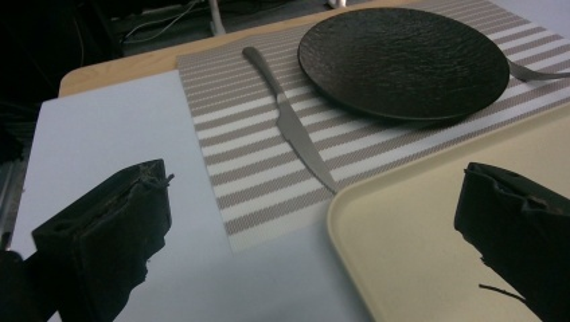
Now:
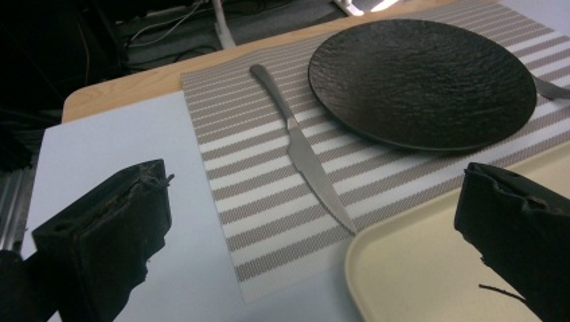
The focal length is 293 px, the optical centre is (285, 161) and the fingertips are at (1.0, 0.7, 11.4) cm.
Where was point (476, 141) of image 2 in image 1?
[454, 112]
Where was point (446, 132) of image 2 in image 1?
[426, 106]
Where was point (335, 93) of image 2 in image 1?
[323, 71]
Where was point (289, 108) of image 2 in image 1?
[279, 85]
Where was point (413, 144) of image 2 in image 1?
[396, 114]
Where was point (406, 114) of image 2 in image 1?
[390, 91]
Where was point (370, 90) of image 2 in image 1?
[356, 70]
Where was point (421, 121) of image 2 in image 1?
[403, 97]
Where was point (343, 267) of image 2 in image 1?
[326, 223]
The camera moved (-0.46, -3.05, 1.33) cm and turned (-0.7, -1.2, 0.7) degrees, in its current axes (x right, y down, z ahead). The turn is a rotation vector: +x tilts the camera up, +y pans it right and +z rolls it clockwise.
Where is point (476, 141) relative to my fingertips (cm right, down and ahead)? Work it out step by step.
In image 1: (454, 112)
Lens distortion: small
With the camera's turn undone = (454, 112) rotated by (0.7, 1.2, -0.7) degrees = (462, 106)
Disparity in y = 106 - 141 = -35 px
Pixels from centre = 106 - 161 = -55 px
Depth = (focal length × move down - pixels from centre × move ahead) / disparity = (293 × (-3.05) - (-55) × 1.33) / (-35) = (-893.65 - (-73.15)) / (-35) = -820.5 / (-35) = 23.4 cm
Right of the camera ≈ 15.4 cm
Down from the camera ≈ -1.6 cm
From the fingertips = (right, down, depth) - fingertips = (15.4, -1.6, 23.4) - (1.0, 0.7, 11.4) = (14.4, -2.3, 12.0) cm
If I closed now, would that point be between the fingertips? no
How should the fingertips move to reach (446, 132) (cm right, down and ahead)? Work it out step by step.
In image 1: (426, 106)
Lens distortion: small
With the camera's turn undone = (426, 106) rotated by (0.7, 1.2, -0.7) degrees = (433, 100)
Disparity in y = 100 - 132 = -32 px
Pixels from centre = 100 - 161 = -61 px
Depth = (focal length × move down - pixels from centre × move ahead) / disparity = (293 × (-3.05) - (-61) × 1.33) / (-32) = (-893.65 - (-81.13)) / (-32) = -812.52 / (-32) = 25.4 cm
Right of the camera ≈ 14.1 cm
Down from the camera ≈ -2.6 cm
From the fingertips = (right, down, depth) - fingertips = (14.1, -2.6, 25.4) - (1.0, 0.7, 11.4) = (13.1, -3.3, 14.0) cm
If I closed now, would that point be between the fingertips? no
